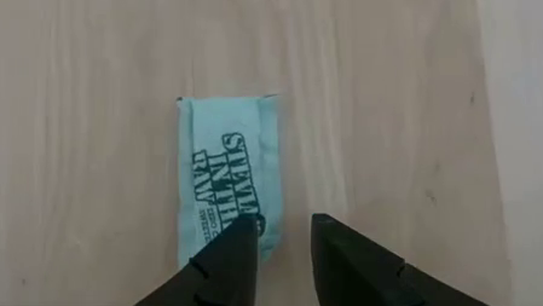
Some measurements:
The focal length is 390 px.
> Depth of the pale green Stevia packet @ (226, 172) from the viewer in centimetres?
The depth is 12.2 centimetres.
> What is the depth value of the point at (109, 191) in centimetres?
Roughly 11.9 centimetres.
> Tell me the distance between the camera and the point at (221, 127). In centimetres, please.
Close to 12.4 centimetres.
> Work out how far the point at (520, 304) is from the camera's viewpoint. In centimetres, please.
Depth: 12.3 centimetres.
